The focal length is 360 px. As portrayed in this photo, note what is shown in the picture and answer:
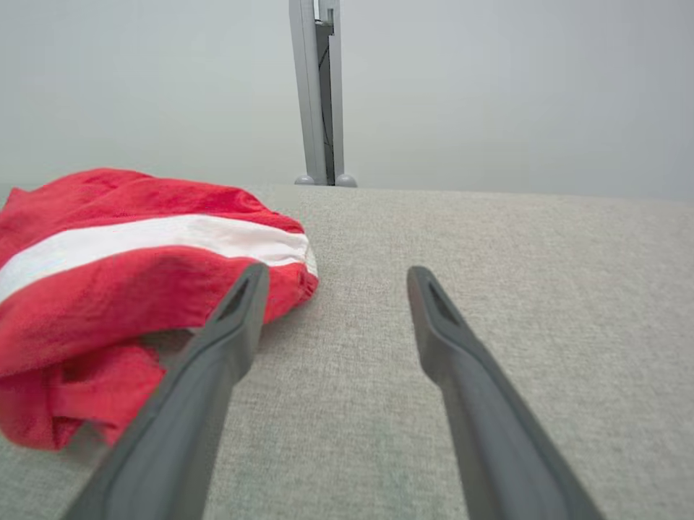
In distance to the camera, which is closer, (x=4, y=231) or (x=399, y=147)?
(x=4, y=231)

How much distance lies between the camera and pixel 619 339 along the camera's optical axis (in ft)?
0.596

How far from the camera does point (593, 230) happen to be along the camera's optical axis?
27.0 centimetres

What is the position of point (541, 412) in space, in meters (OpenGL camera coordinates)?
(0.083, -0.065, -0.151)

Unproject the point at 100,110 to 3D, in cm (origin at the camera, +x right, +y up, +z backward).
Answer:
(-45.1, 27.4, -62.8)

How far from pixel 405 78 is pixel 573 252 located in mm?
418

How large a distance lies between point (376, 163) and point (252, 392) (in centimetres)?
53.7

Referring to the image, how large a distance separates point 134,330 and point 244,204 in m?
0.096

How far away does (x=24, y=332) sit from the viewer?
0.106 metres

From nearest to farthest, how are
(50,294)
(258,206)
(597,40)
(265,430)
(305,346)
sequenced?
(50,294) < (265,430) < (305,346) < (258,206) < (597,40)

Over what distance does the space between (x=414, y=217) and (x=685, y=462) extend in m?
0.212

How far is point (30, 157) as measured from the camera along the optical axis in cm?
70.4

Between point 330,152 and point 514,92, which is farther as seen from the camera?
point 330,152

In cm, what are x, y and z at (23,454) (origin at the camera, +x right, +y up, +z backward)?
(-13.6, -8.2, -14.1)

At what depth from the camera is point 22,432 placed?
11.2cm

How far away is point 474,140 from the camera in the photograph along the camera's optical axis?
585 mm

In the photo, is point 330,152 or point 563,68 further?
point 330,152

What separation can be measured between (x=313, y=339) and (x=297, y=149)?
513mm

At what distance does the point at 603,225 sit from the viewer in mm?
276

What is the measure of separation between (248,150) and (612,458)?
0.644m

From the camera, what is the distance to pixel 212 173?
67.4 cm

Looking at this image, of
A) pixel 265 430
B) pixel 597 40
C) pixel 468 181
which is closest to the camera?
pixel 265 430

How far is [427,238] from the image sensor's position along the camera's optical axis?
0.262 metres
